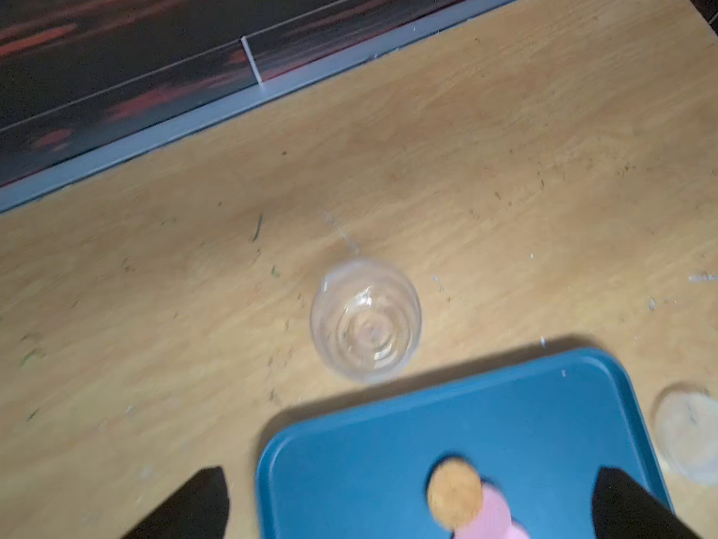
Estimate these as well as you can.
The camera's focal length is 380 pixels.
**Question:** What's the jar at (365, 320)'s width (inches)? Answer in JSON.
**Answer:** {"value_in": 3.8}

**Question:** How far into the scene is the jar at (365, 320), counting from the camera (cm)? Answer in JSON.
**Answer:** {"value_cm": 32.5}

